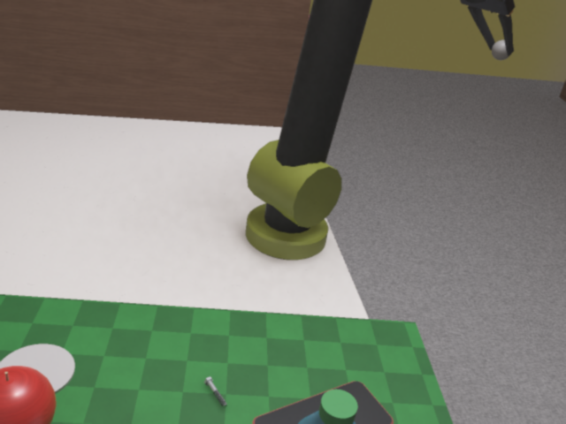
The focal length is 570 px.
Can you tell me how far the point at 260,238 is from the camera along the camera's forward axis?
91.7 cm

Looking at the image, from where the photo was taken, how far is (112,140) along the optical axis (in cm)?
123.3

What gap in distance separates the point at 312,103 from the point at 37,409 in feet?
1.736

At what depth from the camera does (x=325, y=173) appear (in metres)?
0.876

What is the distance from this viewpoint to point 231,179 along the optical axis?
45.05 inches

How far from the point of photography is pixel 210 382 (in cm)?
66.8

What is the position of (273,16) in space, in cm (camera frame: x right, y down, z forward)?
(-2.1, -43.9, 128.7)

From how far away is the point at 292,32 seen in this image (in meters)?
1.311

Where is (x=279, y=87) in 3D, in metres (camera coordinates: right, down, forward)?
(-0.010, -0.297, 1.373)

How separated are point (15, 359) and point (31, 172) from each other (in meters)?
0.494

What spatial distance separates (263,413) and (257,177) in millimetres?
387

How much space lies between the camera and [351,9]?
2.571 feet

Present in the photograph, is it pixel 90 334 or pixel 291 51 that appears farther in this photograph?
pixel 291 51

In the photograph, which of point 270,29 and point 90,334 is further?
point 270,29

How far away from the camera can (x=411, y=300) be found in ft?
7.243

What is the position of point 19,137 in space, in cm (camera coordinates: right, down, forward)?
(-54.6, -15.5, 119.0)

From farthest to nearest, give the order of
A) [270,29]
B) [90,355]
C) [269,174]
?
1. [270,29]
2. [269,174]
3. [90,355]

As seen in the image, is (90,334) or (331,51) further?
(331,51)

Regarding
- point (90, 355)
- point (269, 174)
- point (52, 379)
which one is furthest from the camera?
point (269, 174)

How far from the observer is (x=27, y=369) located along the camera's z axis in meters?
0.572

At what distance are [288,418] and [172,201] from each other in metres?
0.515

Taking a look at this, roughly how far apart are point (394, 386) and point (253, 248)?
334mm

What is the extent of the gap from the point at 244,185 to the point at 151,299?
0.389 metres
